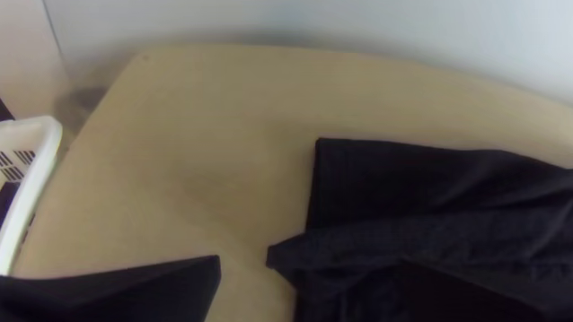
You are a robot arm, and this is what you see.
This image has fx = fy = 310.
Which is farther away in this picture, the surface at x=311, y=313 or the surface at x=553, y=143?
the surface at x=553, y=143
Depth estimate for the surface at x=395, y=247, please.
around 18.6cm
How far away from the viewer does the surface at x=278, y=90 sit?
around 30.7cm
